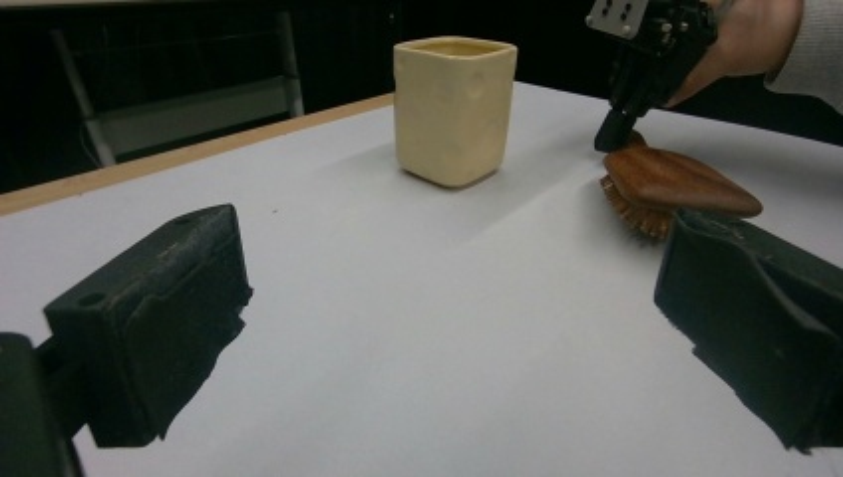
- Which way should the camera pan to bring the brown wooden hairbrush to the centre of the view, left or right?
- right
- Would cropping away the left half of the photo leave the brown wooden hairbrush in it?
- yes
